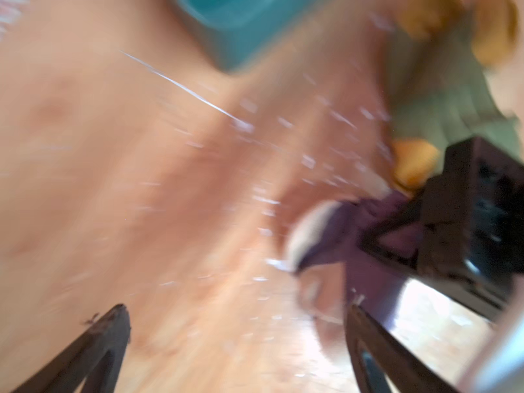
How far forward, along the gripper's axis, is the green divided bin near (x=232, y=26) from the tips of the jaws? Approximately 14.3 centimeters.
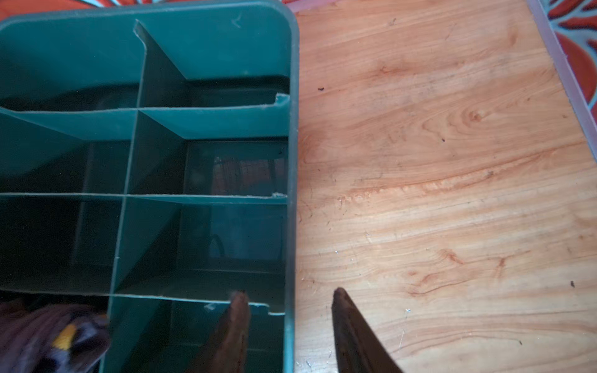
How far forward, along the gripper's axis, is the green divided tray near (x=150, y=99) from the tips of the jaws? Approximately 11.1 centimeters.
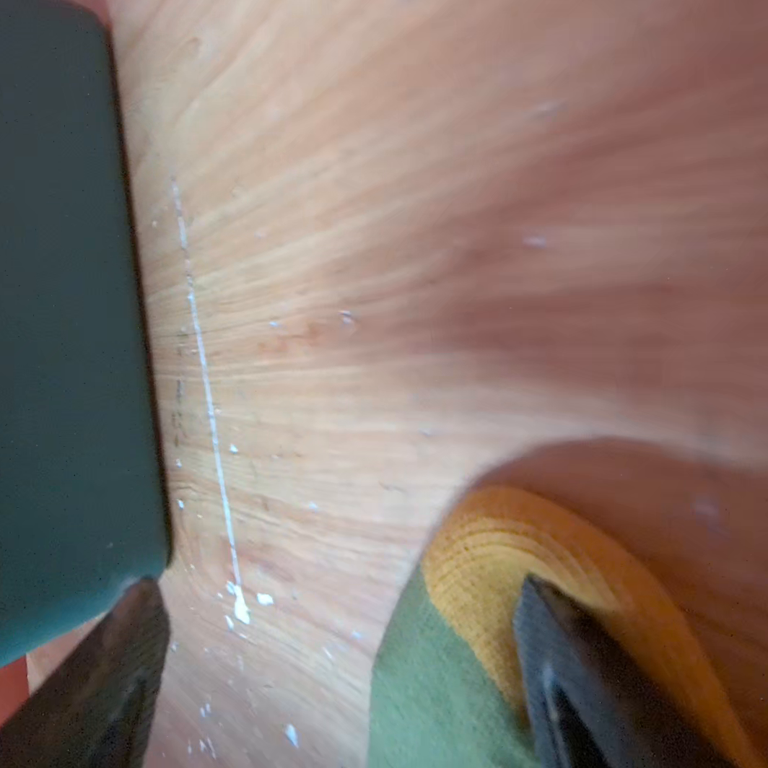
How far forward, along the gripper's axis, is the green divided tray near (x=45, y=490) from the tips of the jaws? Approximately 9.1 centimeters.
